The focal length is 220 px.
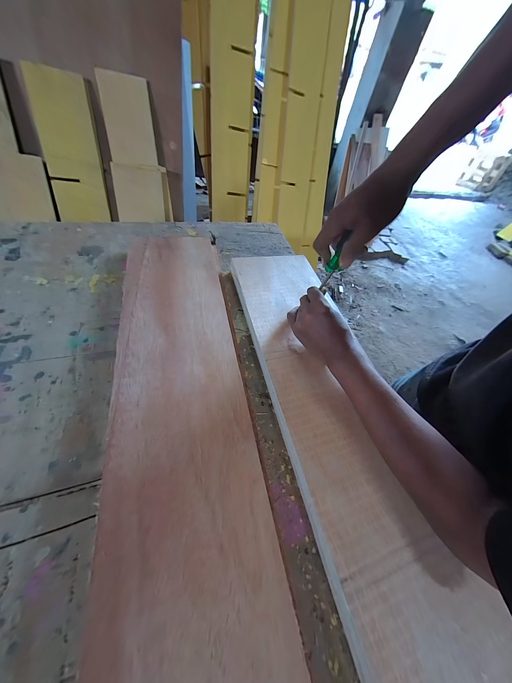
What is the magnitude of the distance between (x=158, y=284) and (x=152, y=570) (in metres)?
0.450

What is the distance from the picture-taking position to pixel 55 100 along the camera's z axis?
0.885 meters

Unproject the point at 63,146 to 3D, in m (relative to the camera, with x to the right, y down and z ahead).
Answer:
(-0.832, -0.841, 0.943)

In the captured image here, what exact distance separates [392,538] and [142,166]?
4.784 feet

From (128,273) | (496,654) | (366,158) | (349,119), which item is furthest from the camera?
(366,158)

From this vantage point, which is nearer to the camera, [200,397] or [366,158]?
[200,397]

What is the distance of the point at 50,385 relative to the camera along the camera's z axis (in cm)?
35.0

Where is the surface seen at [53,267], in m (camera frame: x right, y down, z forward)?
(-0.458, -0.167, 0.493)

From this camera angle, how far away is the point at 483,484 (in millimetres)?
237

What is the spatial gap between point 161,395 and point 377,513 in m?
0.332

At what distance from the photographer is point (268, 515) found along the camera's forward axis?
269mm

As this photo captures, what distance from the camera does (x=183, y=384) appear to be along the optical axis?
348 mm

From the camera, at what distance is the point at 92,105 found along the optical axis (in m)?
0.949

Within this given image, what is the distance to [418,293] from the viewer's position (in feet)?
6.741

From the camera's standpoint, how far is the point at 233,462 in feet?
0.982

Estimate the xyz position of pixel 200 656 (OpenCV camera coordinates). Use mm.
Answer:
(-52, 294, 204)

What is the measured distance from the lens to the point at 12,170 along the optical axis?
0.873 m

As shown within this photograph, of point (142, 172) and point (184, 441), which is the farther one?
point (142, 172)

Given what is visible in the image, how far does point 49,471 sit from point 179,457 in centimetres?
16.9

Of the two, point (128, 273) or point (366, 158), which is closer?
point (128, 273)

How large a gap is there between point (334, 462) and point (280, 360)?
0.171 m

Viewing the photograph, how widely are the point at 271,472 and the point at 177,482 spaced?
0.432ft

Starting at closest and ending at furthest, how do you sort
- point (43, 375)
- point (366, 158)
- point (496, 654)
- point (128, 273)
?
point (496, 654) → point (43, 375) → point (128, 273) → point (366, 158)
